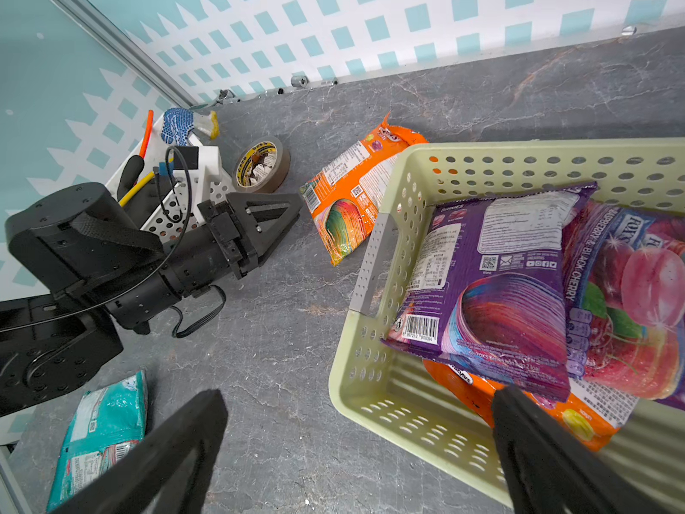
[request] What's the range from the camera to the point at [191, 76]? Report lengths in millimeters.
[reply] 649 mm
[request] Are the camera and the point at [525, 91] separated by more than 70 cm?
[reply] no
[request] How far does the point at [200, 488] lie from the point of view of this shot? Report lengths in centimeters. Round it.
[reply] 9 cm
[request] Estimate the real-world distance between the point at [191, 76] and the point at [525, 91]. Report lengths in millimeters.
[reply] 671 mm
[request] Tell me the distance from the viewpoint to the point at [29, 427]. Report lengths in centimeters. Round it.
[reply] 54 cm
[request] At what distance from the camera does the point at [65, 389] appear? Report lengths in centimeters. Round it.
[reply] 26 cm
